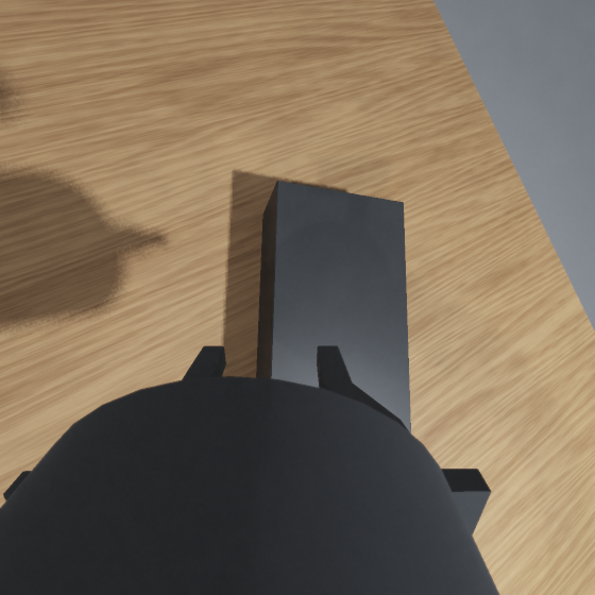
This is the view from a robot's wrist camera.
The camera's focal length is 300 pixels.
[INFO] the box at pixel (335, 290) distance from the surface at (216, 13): 336 mm.
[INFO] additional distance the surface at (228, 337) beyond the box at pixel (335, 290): 40 mm.
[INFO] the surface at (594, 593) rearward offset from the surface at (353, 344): 120 mm.
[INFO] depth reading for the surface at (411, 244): 355 mm.
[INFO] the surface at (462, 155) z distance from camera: 398 mm.
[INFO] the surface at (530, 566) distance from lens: 340 mm.
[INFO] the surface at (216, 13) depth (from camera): 325 mm.
